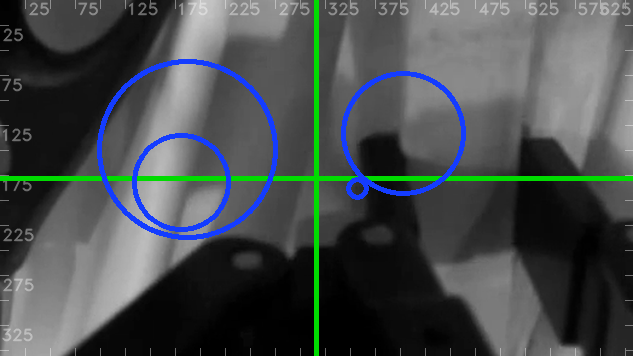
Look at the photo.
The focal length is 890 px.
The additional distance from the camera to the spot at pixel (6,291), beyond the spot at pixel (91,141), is 30 millimetres.
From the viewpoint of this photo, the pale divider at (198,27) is 135 millimetres away.
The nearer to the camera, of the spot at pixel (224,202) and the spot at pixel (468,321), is the spot at pixel (468,321).
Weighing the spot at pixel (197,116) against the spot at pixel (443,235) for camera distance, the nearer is the spot at pixel (197,116).
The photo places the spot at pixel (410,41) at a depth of 151 millimetres.
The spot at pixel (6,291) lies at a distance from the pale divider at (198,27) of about 80 millimetres.
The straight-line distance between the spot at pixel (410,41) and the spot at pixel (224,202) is 57 millimetres.
